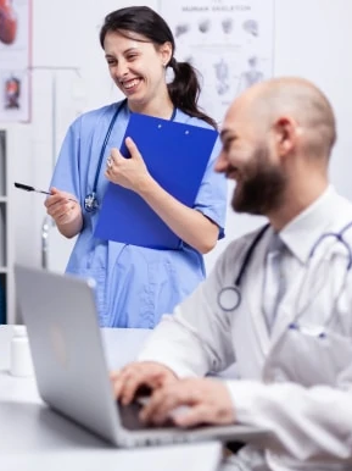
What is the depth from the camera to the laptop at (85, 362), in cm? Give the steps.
Opposite edges: (16, 266), (225, 441)
Real size across the view ~ 37.4 cm
Size in the image = sqrt((225 - 16)**2 + (441 - 266)**2) = 273 px
Focal length ~ 960 px
Distance = focal length * real size / size in the image = 960 * 37.4 / 273 = 131.5 cm
